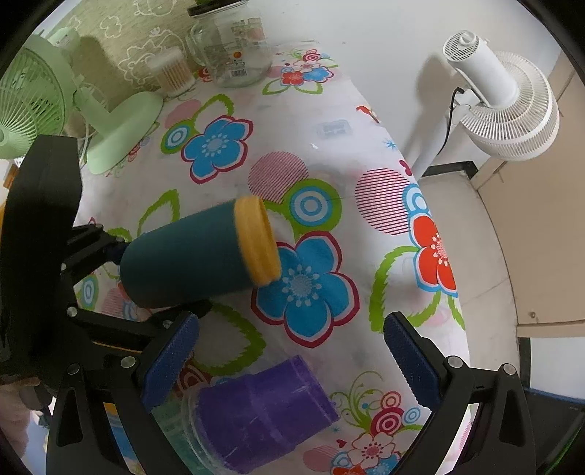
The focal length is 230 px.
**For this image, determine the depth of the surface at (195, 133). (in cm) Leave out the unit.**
22.7

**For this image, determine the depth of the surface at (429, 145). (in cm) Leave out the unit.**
44.4

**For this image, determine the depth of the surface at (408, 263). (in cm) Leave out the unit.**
16.1

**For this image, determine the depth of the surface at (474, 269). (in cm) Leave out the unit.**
80.5

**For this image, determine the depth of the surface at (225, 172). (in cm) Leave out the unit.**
20.3

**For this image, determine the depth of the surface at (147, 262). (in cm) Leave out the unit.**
12.4

